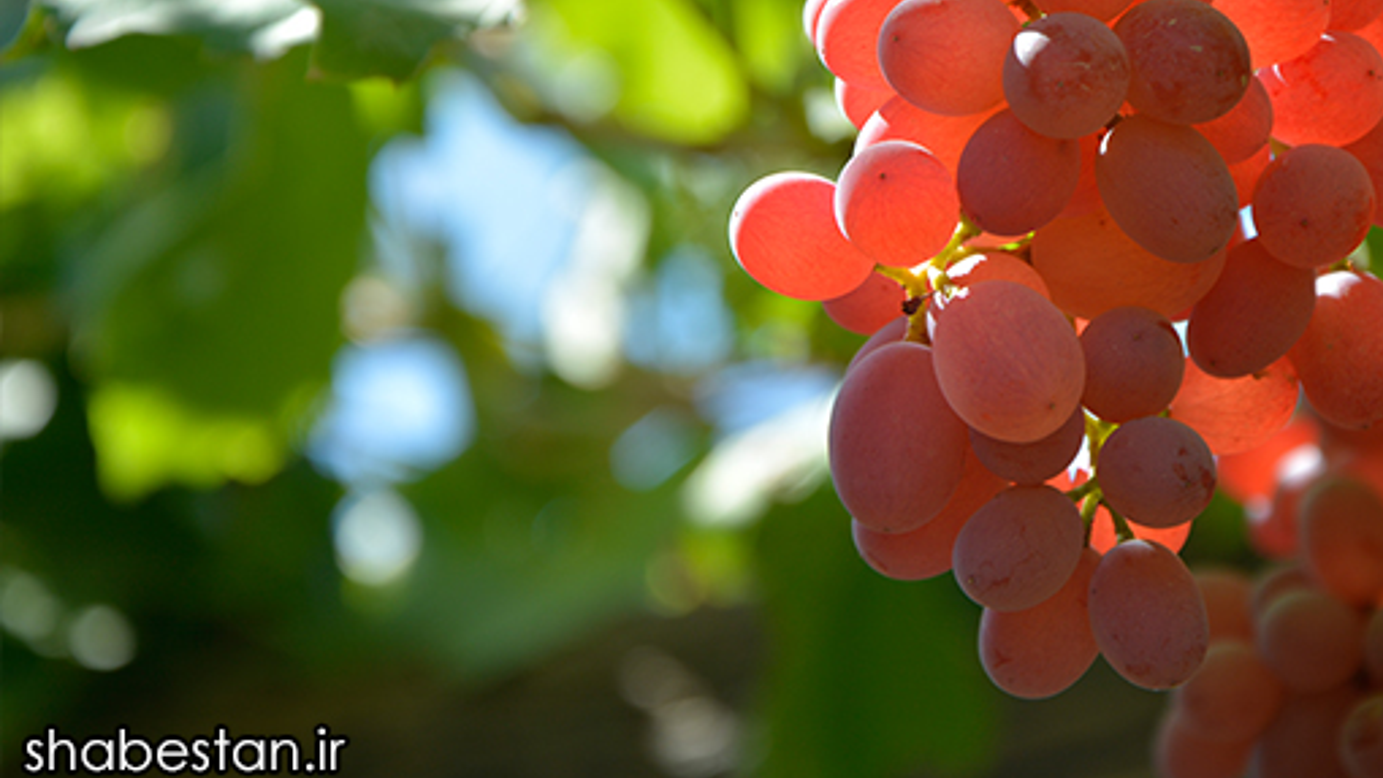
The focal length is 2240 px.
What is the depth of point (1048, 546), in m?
0.260
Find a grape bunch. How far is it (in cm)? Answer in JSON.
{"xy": [1105, 180], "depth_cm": 26.3}
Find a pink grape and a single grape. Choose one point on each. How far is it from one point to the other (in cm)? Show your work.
Pink grape: at (1115, 269), depth ~ 26.8 cm
Single grape: at (896, 440), depth ~ 25.7 cm
Difference across the image ~ 3.3 cm
Depth difference = 26.8 - 25.7 = 1.1 cm
Straight-line distance = sqrt(difference across the image**2 + depth difference**2) = sqrt(3.3**2 + 1.1**2) = 3.5 cm
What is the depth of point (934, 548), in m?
0.273
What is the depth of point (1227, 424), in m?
0.286
